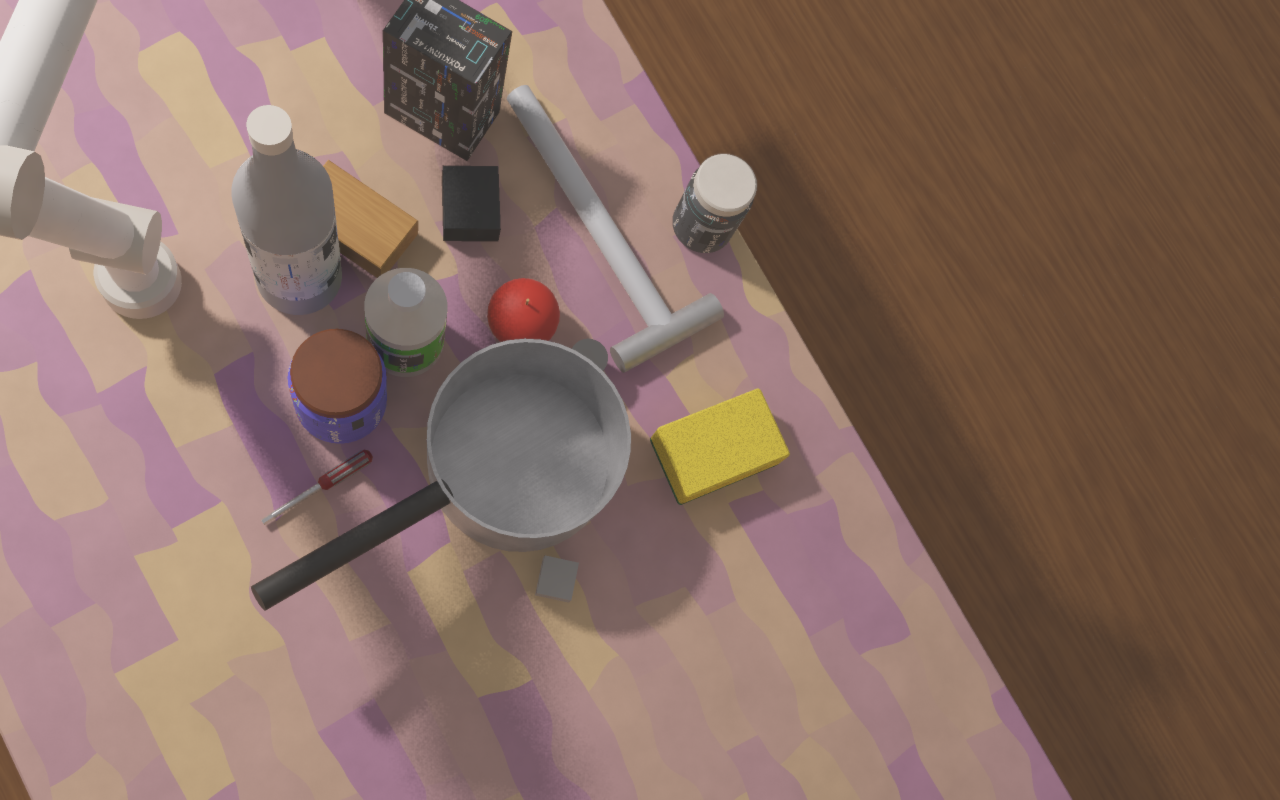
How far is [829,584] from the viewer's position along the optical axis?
3.999 feet

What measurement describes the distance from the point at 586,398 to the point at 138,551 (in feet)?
1.324

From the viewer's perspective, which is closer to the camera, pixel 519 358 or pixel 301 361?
pixel 301 361

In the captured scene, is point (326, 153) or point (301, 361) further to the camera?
point (326, 153)

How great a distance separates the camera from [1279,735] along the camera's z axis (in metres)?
1.998

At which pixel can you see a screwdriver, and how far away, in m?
(327,481), 1.150 m

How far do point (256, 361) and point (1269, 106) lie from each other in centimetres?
186.4

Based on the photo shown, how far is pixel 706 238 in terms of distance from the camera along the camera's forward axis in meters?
1.240

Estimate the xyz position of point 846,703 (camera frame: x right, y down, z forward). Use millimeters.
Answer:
(185, 272, 1193)

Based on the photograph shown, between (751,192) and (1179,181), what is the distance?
51.75 inches

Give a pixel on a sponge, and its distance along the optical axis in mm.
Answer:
(719, 446), 1191 mm

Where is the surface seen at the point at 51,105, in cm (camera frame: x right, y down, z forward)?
(-35.6, -17.8, 80.8)

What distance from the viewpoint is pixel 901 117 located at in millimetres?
2158

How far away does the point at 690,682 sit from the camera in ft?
3.851

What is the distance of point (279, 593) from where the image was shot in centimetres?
101.5

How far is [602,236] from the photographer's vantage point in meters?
1.242

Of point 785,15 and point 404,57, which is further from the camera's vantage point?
point 785,15

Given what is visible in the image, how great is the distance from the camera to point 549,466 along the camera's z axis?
3.928 ft

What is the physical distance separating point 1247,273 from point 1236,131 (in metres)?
0.257
